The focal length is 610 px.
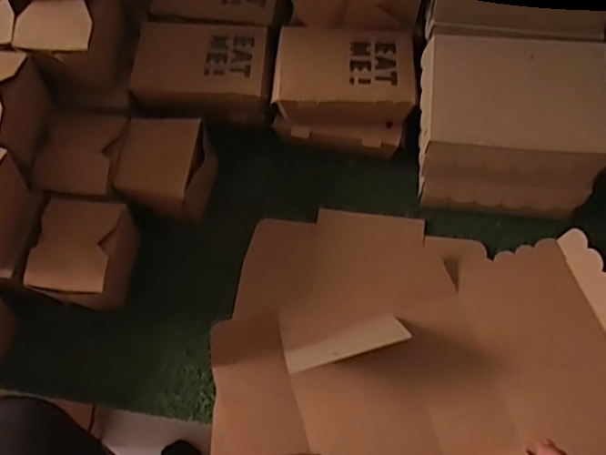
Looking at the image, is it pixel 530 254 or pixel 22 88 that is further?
pixel 530 254

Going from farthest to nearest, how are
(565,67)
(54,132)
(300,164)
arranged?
(300,164) > (54,132) > (565,67)

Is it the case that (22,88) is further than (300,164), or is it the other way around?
(300,164)

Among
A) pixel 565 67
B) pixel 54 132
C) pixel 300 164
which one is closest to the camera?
pixel 565 67

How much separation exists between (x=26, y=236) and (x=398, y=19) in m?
0.457

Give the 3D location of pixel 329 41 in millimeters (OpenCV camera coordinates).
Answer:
(29, -202, 667)

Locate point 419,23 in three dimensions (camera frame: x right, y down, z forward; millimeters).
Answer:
(126, -221, 664)

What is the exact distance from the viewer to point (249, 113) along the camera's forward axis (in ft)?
2.260

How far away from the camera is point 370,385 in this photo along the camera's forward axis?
61.5 cm

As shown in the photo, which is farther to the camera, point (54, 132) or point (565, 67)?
point (54, 132)

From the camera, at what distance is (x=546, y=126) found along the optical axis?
564 millimetres

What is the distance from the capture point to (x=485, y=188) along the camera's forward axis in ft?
2.055

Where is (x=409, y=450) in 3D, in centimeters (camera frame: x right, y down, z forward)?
(10.2, 21.3, 58.5)

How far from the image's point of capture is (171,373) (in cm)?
63.4

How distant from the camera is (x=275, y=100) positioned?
2.153ft

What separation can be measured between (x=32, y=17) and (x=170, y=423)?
699 millimetres

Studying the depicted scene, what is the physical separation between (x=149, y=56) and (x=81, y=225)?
20.0 cm

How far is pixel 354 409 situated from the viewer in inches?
23.92

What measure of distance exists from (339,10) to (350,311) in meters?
0.317

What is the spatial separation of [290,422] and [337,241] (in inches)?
8.12

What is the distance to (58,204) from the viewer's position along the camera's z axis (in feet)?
2.070

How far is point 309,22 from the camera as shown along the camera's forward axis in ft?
2.160

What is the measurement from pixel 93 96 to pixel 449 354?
45.5cm
